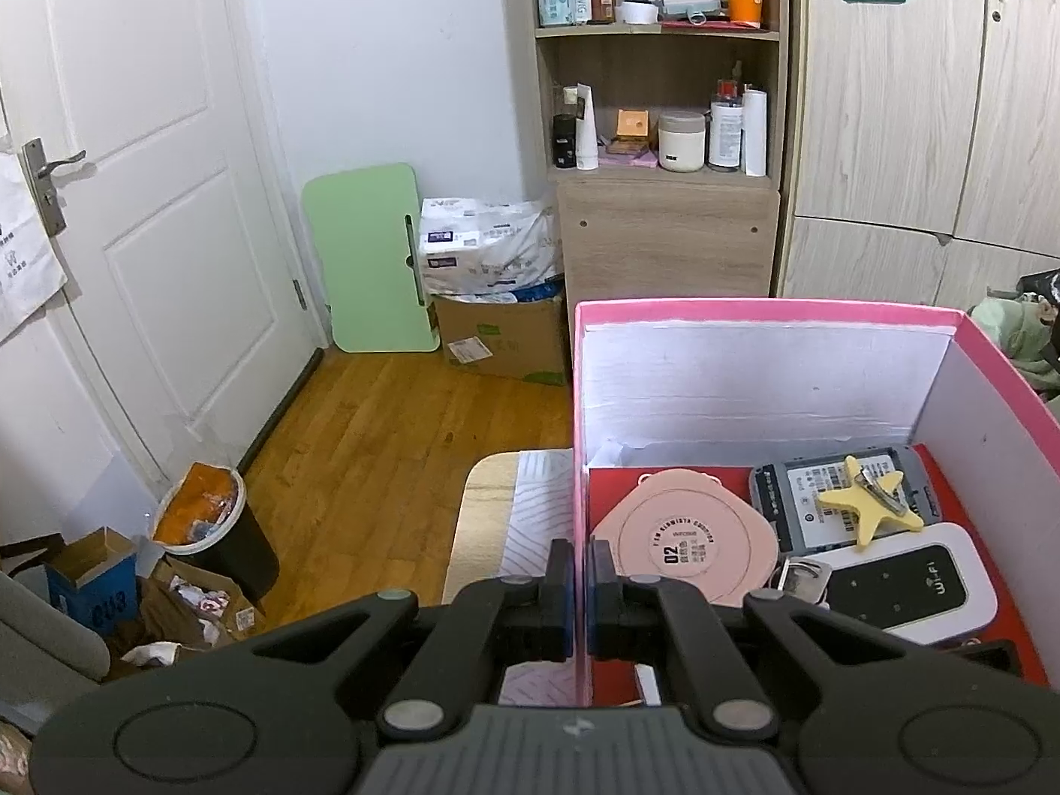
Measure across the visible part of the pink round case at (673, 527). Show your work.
Physical span ≈ 7.4 cm
Endpoints: (613, 509), (777, 559)
Span in pixels = √((777 − 613)² + (559 − 509)²) = 171 px
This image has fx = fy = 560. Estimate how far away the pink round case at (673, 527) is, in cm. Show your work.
Depth = focal length × physical span / span in pixels = 560 × 7.4 / 171 = 24.2 cm
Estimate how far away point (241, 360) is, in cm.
135.4
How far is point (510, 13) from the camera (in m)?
1.094
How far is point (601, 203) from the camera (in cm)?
109.4
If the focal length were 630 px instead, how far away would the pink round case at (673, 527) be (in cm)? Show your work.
Depth = focal length × physical span / span in pixels = 630 × 7.4 / 171 = 27.3 cm
